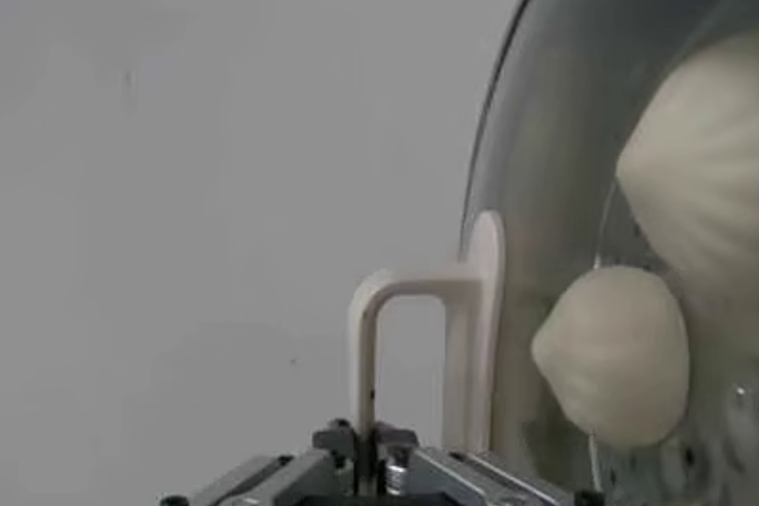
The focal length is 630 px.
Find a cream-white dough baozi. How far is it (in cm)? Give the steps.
Pixel: (609, 347)
Endpoints: (576, 280), (664, 436)
Size in the image = √((664 - 576)² + (436 - 280)²) = 179 px
True size ≈ 7.2 cm
Distance from the camera = focal length · true size / size in the image = 630 · 7.2 / 179 = 25.3 cm
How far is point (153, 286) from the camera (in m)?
0.53
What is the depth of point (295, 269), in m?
0.53
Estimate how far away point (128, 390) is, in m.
0.55
